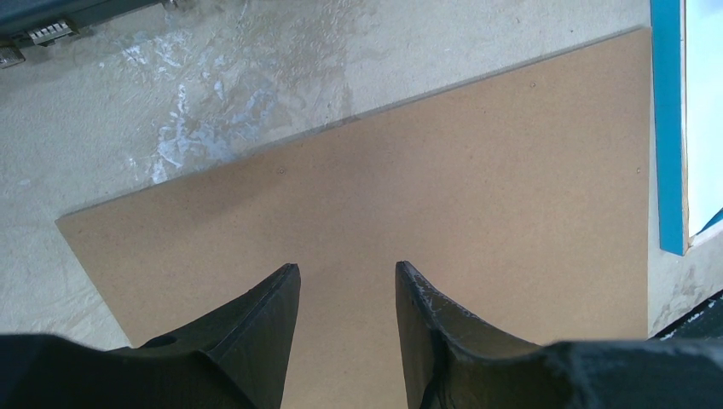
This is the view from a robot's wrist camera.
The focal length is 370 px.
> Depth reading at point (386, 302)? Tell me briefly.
Close to 257 mm.
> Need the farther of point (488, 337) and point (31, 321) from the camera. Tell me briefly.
Looks like point (31, 321).
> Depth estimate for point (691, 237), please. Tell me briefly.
Depth: 331 mm.
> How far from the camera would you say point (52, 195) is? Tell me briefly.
The depth is 178 mm.
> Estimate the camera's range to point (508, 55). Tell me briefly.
Roughly 242 mm.
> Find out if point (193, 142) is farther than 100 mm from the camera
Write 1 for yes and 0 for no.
1
